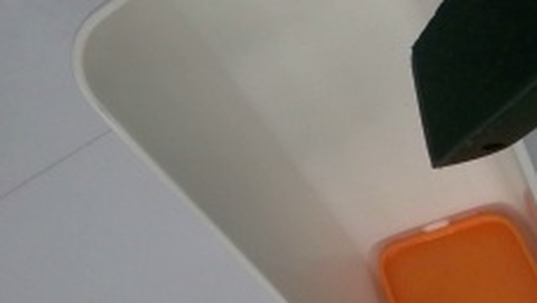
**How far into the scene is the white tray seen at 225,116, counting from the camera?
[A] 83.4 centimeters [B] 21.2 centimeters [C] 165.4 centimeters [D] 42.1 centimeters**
[B] 21.2 centimeters

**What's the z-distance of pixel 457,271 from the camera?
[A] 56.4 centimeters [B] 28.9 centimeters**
[B] 28.9 centimeters

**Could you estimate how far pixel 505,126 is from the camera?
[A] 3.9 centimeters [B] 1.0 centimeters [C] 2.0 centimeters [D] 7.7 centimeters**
[D] 7.7 centimeters

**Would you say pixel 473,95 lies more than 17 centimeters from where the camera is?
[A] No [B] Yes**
[A] No

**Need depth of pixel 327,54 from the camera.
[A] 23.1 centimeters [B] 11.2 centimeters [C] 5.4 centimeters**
[A] 23.1 centimeters

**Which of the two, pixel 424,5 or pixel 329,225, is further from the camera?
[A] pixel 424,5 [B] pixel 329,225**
[B] pixel 329,225

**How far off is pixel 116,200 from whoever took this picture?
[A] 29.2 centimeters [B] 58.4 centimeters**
[A] 29.2 centimeters

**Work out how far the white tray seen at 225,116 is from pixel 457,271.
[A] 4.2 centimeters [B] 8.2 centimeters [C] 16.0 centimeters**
[C] 16.0 centimeters

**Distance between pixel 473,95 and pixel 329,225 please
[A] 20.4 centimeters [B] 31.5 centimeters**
[A] 20.4 centimeters

